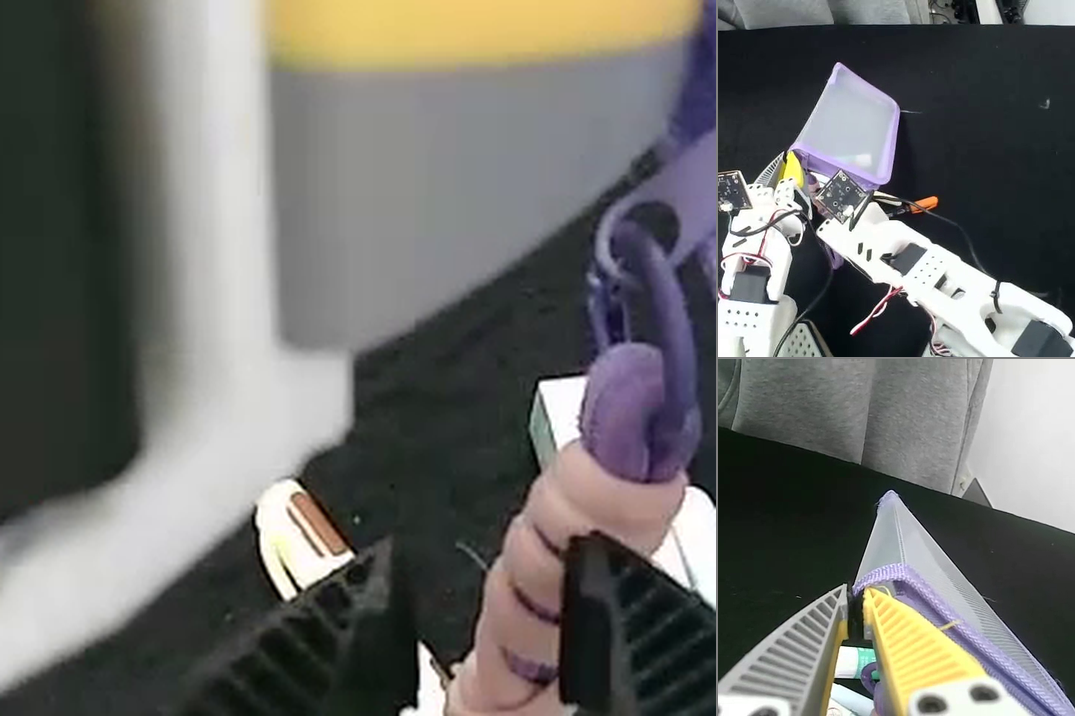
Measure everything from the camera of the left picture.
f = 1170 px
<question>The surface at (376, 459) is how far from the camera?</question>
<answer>0.237 meters</answer>
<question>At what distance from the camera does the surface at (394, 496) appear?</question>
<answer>0.231 meters</answer>
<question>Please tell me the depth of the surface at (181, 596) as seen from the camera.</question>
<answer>0.219 meters</answer>
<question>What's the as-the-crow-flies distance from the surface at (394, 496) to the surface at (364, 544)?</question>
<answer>0.013 meters</answer>
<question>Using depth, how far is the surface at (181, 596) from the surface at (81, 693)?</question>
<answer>0.024 meters</answer>
